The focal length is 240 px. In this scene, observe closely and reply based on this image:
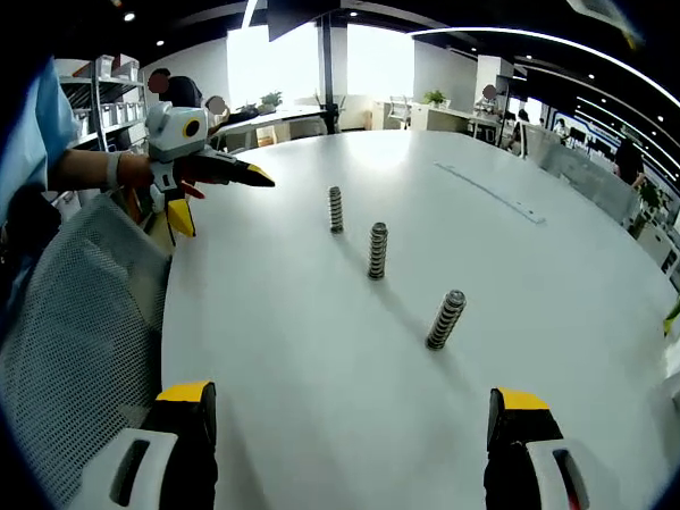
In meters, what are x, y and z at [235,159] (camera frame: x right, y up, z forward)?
(-0.150, 0.140, 0.307)

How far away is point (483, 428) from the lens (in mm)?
113

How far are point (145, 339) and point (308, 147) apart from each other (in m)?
0.652

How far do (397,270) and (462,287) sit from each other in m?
0.069

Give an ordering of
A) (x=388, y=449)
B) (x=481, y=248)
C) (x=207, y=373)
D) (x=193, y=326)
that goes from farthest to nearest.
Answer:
(x=481, y=248)
(x=193, y=326)
(x=207, y=373)
(x=388, y=449)

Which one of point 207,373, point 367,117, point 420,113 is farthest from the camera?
point 367,117

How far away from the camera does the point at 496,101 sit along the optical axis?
2.635 metres

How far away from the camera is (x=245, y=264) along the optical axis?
10.20 inches

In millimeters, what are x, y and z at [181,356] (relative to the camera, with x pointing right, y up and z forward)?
(-143, -86, 167)

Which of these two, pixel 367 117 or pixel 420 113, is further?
pixel 367 117

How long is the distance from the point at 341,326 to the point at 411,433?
102mm

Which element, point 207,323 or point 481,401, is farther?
point 207,323

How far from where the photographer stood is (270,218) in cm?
33.6

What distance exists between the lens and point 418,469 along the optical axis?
3.90 inches

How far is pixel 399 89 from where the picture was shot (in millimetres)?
3917

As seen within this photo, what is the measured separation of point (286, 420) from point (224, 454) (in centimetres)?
5.5

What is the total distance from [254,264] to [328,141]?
0.601 m

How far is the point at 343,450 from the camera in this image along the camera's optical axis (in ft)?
0.376

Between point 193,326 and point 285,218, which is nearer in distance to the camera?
point 193,326

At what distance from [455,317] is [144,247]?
0.378 meters

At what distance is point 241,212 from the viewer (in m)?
0.358

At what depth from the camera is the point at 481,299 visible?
0.204 meters

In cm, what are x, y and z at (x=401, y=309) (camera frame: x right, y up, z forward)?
(5.4, -4.7, 20.3)
